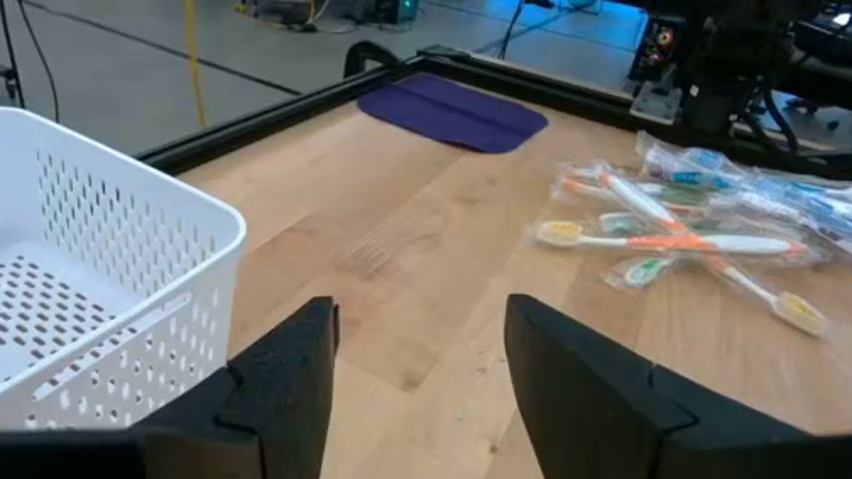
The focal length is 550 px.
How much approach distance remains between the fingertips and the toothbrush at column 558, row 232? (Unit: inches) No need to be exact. Approx. 12 in
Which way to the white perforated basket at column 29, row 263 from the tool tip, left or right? Left
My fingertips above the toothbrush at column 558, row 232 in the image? No
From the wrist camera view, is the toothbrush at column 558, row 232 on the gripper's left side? No
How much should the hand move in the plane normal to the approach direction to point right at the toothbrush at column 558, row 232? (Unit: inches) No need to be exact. Right 5 in, down 4 in
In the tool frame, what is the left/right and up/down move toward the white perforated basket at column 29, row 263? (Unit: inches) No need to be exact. Left 8 in, down 3 in
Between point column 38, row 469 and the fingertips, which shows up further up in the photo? The fingertips
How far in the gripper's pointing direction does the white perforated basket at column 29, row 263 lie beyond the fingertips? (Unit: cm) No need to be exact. Approx. 19 cm
